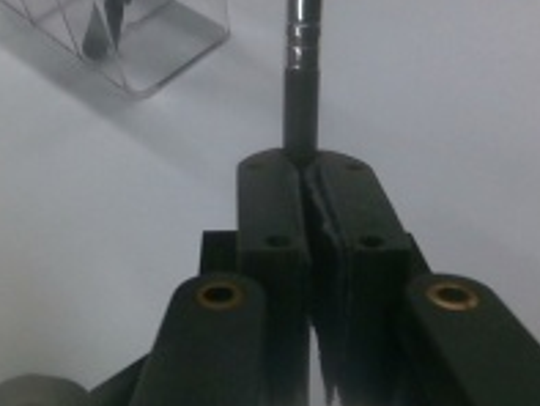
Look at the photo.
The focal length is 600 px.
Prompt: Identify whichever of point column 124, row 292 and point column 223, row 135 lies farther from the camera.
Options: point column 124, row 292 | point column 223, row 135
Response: point column 223, row 135

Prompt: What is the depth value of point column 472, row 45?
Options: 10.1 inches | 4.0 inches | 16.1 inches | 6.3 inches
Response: 10.1 inches

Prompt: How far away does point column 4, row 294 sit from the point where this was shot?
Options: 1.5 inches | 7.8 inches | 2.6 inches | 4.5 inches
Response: 7.8 inches

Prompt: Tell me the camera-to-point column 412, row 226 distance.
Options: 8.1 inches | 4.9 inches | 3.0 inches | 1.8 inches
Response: 8.1 inches

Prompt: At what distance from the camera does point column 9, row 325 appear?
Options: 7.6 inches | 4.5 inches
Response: 7.6 inches

